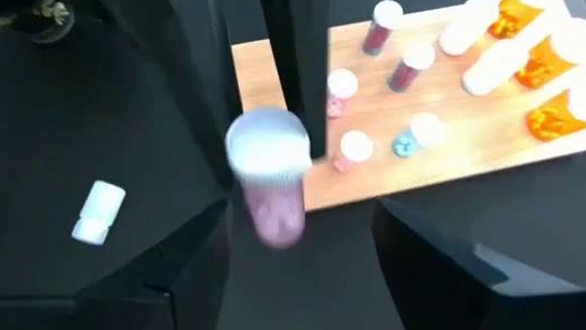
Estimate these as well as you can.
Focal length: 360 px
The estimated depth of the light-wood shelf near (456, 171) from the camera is 375 millimetres.
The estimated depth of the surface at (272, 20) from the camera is 124 millimetres.
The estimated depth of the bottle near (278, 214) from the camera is 119 millimetres.
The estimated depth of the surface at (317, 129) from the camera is 110 millimetres.
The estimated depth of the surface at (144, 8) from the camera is 90 millimetres.
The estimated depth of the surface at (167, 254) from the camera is 71 millimetres.
